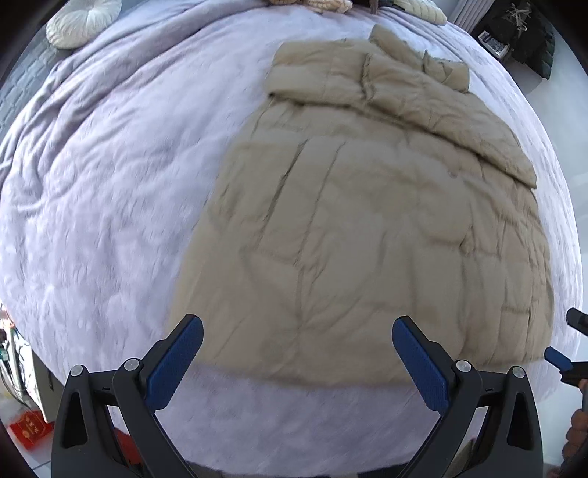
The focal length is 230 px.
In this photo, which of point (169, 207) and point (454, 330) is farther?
point (169, 207)

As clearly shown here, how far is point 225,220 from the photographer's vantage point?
187 millimetres

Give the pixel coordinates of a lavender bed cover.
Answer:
(92, 202)

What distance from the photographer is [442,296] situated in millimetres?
178

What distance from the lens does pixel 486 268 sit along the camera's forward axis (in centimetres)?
19.1

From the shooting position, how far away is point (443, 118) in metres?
0.236

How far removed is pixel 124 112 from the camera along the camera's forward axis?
263 millimetres

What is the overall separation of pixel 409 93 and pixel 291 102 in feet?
0.578

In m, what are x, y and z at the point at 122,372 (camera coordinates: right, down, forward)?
(-0.063, 0.045, 0.056)

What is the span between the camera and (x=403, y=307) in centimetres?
17.5

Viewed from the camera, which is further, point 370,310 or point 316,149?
point 316,149

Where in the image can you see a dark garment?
(529, 40)

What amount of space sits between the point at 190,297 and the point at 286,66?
0.334m

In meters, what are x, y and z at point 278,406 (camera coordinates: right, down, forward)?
(-0.016, 0.143, 0.173)

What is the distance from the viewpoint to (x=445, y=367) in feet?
0.198

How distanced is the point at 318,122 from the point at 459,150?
0.216 metres

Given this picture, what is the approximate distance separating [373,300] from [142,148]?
1.119 ft

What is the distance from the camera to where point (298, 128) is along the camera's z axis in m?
0.231

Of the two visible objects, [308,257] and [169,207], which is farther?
[169,207]

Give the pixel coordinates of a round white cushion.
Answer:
(83, 22)

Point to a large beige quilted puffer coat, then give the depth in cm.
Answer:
(367, 220), 19.6 cm
